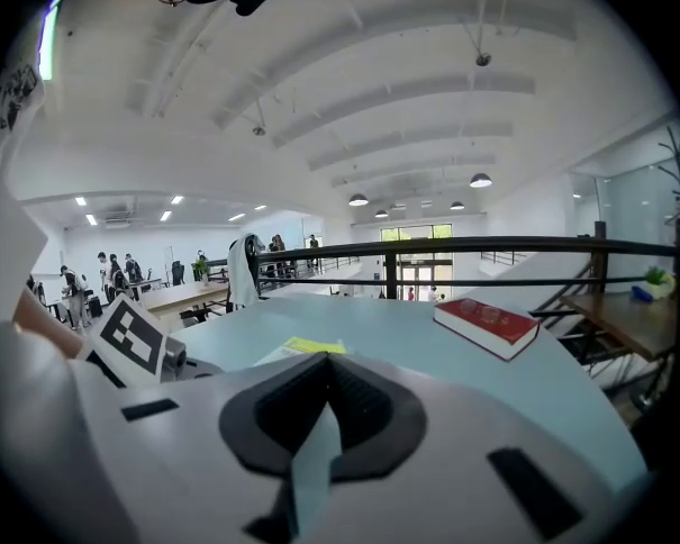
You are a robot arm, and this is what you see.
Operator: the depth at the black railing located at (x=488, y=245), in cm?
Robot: about 66.3 cm
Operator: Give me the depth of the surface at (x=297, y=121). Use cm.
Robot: about 272.3 cm
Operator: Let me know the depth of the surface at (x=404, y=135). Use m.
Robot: about 3.378 m
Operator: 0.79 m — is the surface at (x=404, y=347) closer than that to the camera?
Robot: yes
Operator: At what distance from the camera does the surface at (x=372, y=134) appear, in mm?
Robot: about 3404 mm
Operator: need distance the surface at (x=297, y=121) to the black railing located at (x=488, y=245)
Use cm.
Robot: about 390.2 cm
